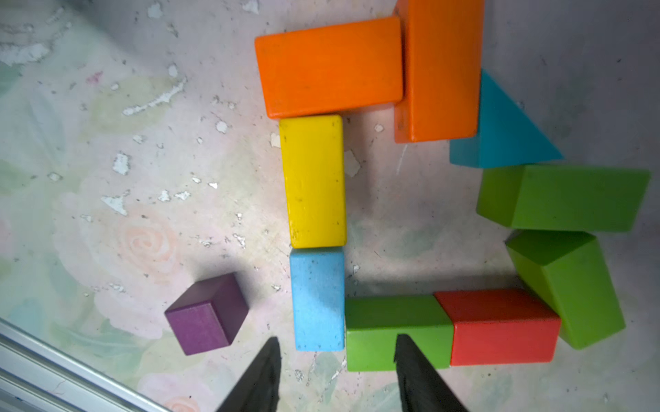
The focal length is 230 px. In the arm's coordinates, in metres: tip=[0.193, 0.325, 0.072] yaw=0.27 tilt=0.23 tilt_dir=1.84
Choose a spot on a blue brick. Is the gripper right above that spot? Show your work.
Blue brick: pixel (318, 299)
Spot straight below the gripper: (332, 297)
Error right in the picture ≈ -0.008 m
Error up in the picture ≈ -0.001 m
Picture right, in the arm's axes = (cos(yaw), sin(yaw)) = (cos(0.27), sin(0.27)) = (0.964, 0.267)
Picture up, in the arm's axes = (-sin(yaw), cos(yaw)) = (-0.267, 0.964)
Move = error right * picture right + error up * picture up = -0.008 * (0.964, 0.267) + (-0.001) * (-0.267, 0.964) = (-0.007, -0.003) m
Goal = tip + move = (0.193, 0.325) + (-0.007, -0.003) = (0.186, 0.322) m
Distance to move = sqrt((-0.007)^2 + (-0.003)^2) = 0.008 m
Lined up (within 0.02 m)? 0.008 < 0.02, so yes
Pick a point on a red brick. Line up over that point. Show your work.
Red brick: pixel (500, 326)
Spot straight below the gripper: (332, 297)
Error right in the picture ≈ 0.094 m
Error up in the picture ≈ -0.018 m
Picture right, in the arm's axes = (cos(yaw), sin(yaw)) = (cos(0.27), sin(0.27)) = (0.964, 0.267)
Picture up, in the arm's axes = (-sin(yaw), cos(yaw)) = (-0.267, 0.964)
Move = error right * picture right + error up * picture up = 0.094 * (0.964, 0.267) + (-0.018) * (-0.267, 0.964) = (0.095, 0.008) m
Goal = tip + move = (0.193, 0.325) + (0.095, 0.008) = (0.288, 0.333) m
Distance to move = sqrt(0.095^2 + 0.008^2) = 0.095 m
Lined up before moving (within 0.02 m)? 0.095 >= 0.02, so no
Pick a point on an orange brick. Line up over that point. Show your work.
Orange brick: pixel (328, 68)
Spot straight below the gripper: (332, 297)
Error right in the picture ≈ -0.002 m
Error up in the picture ≈ 0.102 m
Picture right, in the arm's axes = (cos(yaw), sin(yaw)) = (cos(0.27), sin(0.27)) = (0.964, 0.267)
Picture up, in the arm's axes = (-sin(yaw), cos(yaw)) = (-0.267, 0.964)
Move = error right * picture right + error up * picture up = -0.002 * (0.964, 0.267) + 0.102 * (-0.267, 0.964) = (-0.029, 0.098) m
Goal = tip + move = (0.193, 0.325) + (-0.029, 0.098) = (0.164, 0.423) m
Distance to move = sqrt((-0.029)^2 + 0.098^2) = 0.102 m
Lined up before moving (within 0.02 m)? 0.102 >= 0.02, so no
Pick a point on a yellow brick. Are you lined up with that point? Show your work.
Yellow brick: pixel (314, 182)
Spot straight below the gripper: (332, 297)
Error right in the picture ≈ -0.009 m
Error up in the picture ≈ 0.057 m
Picture right, in the arm's axes = (cos(yaw), sin(yaw)) = (cos(0.27), sin(0.27)) = (0.964, 0.267)
Picture up, in the arm's axes = (-sin(yaw), cos(yaw)) = (-0.267, 0.964)
Move = error right * picture right + error up * picture up = -0.009 * (0.964, 0.267) + 0.057 * (-0.267, 0.964) = (-0.024, 0.053) m
Goal = tip + move = (0.193, 0.325) + (-0.024, 0.053) = (0.169, 0.378) m
Distance to move = sqrt((-0.024)^2 + 0.053^2) = 0.058 m
Lined up (within 0.02 m)? 0.058 >= 0.02, so no
